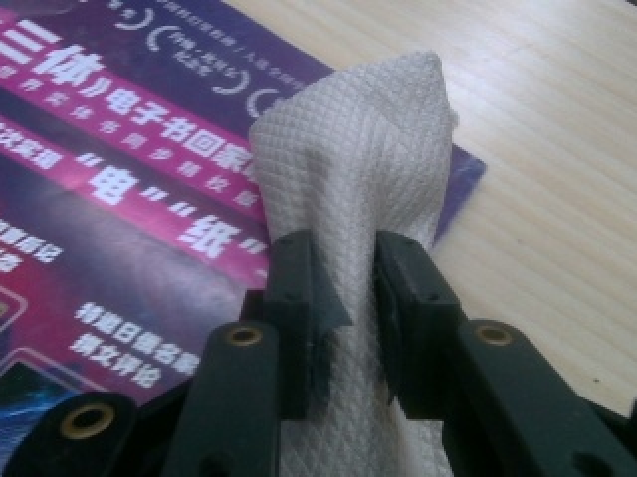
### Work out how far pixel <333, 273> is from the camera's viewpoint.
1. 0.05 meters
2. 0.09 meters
2

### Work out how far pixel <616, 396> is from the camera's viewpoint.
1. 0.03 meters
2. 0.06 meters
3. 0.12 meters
3

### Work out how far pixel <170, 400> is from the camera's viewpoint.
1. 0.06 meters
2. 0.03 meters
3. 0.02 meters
1

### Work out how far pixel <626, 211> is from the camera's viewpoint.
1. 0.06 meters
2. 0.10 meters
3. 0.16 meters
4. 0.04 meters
3

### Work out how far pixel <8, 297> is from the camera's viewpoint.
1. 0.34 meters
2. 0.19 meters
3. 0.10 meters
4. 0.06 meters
3

